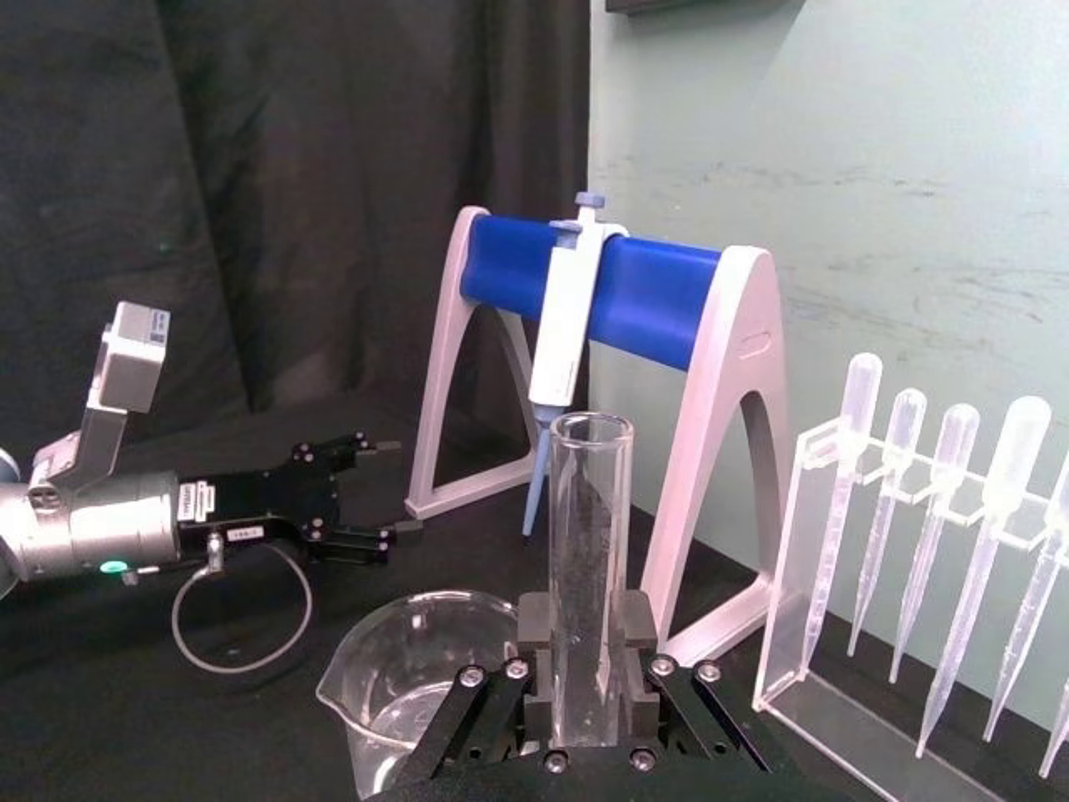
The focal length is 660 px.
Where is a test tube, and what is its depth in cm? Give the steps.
Location: (588, 619)
Edge pixels: (550, 579), (623, 582)
Apparent size = √((623 − 550)² + (582 − 579)²) = 73 px
Physical size ≈ 1.6 cm
Depth = focal length × physical size ÷ apparent size = 660 × 1.6 ÷ 73 = 14.5 cm
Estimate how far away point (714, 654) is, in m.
0.444
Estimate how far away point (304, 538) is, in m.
0.414
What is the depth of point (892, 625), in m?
0.775
